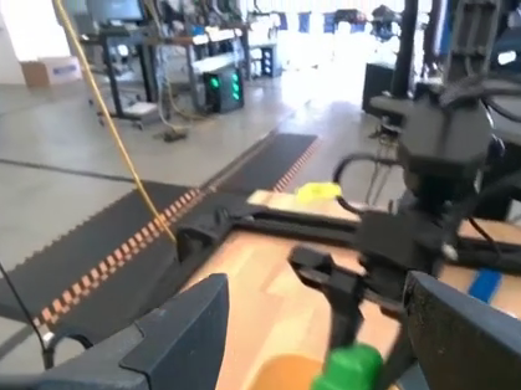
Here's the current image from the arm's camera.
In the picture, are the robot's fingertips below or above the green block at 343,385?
Above
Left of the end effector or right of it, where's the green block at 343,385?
Right
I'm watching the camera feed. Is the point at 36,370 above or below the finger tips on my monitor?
Below
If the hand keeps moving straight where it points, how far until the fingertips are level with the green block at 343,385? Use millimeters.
Approximately 130 mm
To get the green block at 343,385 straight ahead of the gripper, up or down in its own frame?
Down
